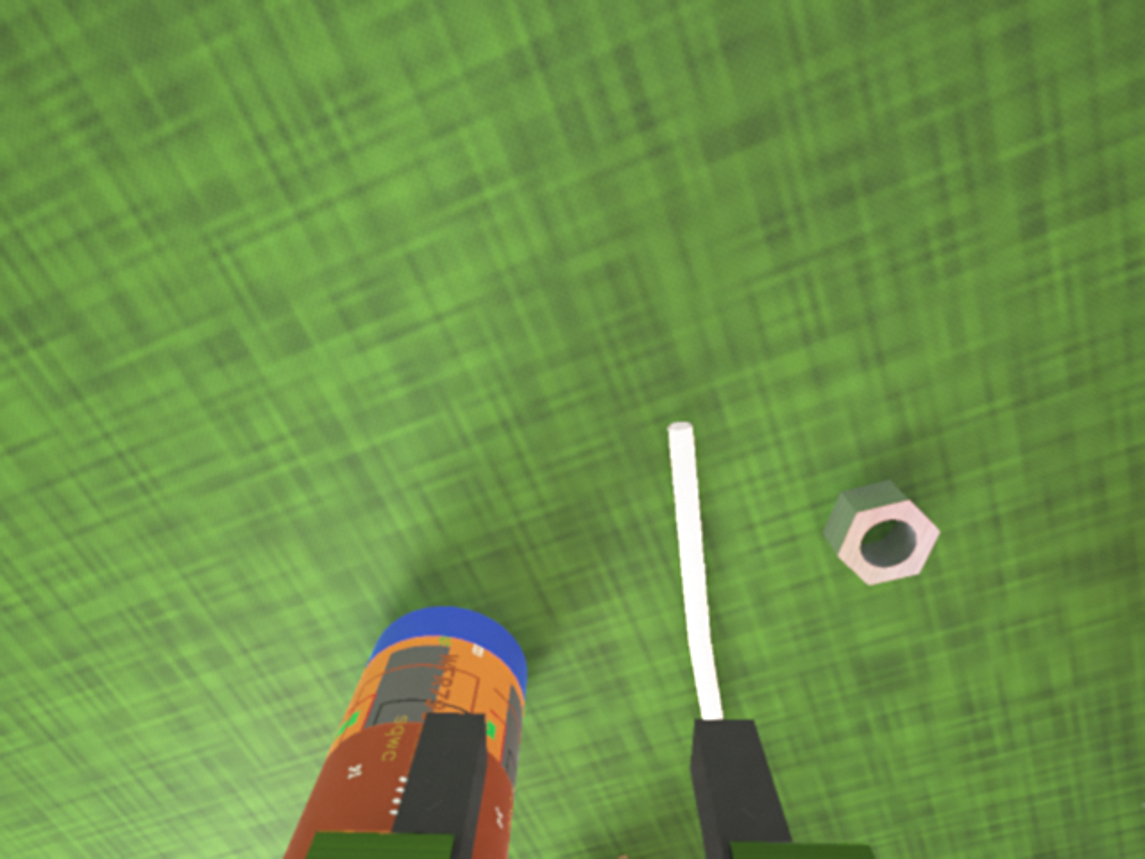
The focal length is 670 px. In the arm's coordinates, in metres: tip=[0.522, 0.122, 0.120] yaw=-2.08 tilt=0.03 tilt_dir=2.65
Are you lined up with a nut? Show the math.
Nut: pixel (891, 548)
Where the gripper would land: (587, 525)
Offset right in the picture ≈ 0.093 m
Offset up in the picture ≈ -0.003 m
Picture right, in the arm's axes = (cos(yaw), sin(yaw)) = (cos(-2.08), sin(-2.08)) = (-0.487, -0.873)
Picture up, in the arm's axes = (-sin(yaw), cos(yaw)) = (0.873, -0.487)
Move = offset right × picture right + offset up × picture up = 0.093 × (-0.487, -0.873) + (-0.003) × (0.873, -0.487) = (-0.048, -0.080) m
New position = tip + move = (0.522, 0.122) + (-0.048, -0.080) = (0.474, 0.042) m
Length of the move = √((-0.048)² + (-0.080)²) = 0.093 m
Lined up (within 0.02 m)? 0.093 ≥ 0.02, so no
